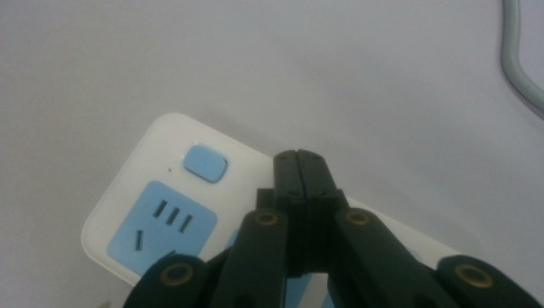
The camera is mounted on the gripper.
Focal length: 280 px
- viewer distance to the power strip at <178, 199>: 12 cm
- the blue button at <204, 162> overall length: 2 cm
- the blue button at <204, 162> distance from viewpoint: 12 cm
